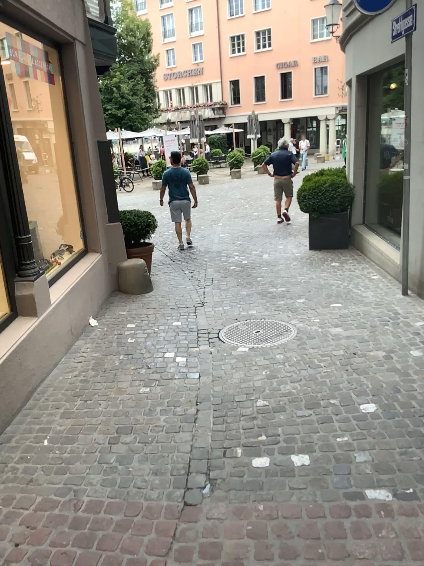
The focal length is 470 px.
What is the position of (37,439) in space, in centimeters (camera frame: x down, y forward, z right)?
(98, 282, -104)

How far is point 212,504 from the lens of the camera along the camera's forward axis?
2.24 meters

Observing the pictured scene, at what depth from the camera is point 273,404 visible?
3094 mm

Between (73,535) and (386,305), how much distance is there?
372 centimetres

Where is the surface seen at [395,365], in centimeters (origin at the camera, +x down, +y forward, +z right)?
(65, 345, 136)

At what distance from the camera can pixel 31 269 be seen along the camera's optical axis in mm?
3729

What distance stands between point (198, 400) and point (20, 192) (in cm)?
206

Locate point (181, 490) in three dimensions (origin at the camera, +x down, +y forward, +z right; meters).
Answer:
(1.07, 2.34, -0.15)

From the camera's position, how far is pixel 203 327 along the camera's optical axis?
4.64m

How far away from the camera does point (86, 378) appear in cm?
361

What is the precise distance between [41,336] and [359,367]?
7.82 ft

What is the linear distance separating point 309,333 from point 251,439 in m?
1.71

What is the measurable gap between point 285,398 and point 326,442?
1.83 feet

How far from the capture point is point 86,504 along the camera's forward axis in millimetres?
2258

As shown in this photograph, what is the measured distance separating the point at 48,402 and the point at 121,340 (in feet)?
3.93

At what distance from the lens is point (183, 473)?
2484mm

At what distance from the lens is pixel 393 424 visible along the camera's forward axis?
272 centimetres

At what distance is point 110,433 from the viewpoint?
9.45 ft
